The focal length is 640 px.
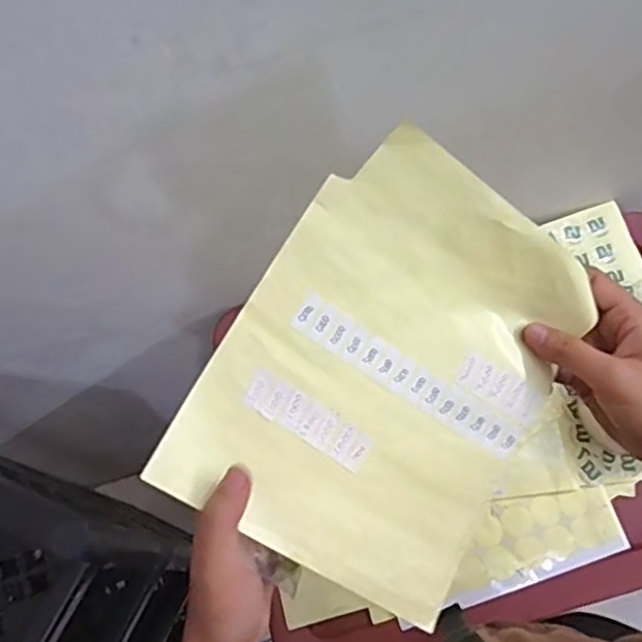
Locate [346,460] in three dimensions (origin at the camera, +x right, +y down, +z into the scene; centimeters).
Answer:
(1.3, 6.9, 31.7)

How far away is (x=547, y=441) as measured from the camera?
624 mm

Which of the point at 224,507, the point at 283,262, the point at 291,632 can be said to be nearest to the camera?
the point at 224,507

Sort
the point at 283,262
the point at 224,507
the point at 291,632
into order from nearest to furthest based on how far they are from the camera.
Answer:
the point at 224,507, the point at 283,262, the point at 291,632

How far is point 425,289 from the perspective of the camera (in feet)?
1.08

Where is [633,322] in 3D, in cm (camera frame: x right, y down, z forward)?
(16.7, 0.1, 33.5)

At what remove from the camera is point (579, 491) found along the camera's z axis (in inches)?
24.24

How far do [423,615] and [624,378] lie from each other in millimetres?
157

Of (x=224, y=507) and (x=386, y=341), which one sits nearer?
(x=224, y=507)

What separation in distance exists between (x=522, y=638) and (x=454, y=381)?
0.713 ft

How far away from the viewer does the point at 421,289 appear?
1.083ft

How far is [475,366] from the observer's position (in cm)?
33.6

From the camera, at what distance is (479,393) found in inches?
13.19

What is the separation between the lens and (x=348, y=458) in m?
0.32

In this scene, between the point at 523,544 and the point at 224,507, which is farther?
the point at 523,544

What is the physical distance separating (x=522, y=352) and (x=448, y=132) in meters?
0.52

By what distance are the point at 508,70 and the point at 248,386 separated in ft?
1.87

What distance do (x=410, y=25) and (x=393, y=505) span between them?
594 millimetres

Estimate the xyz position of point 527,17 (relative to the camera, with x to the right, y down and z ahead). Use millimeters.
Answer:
(218, -320, 669)

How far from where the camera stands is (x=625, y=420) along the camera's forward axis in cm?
32.6

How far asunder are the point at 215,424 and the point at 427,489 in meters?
0.12

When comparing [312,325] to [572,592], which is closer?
[312,325]

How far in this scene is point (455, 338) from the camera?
1.100 ft
